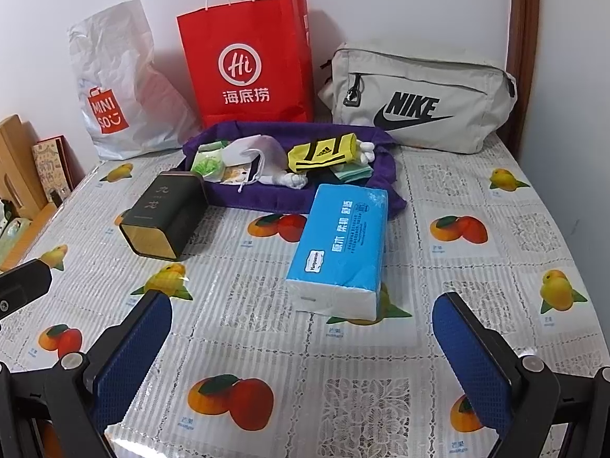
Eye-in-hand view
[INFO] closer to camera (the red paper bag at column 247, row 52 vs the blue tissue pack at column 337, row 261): blue tissue pack
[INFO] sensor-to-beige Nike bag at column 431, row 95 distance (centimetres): 52
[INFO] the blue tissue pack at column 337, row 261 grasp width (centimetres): 9
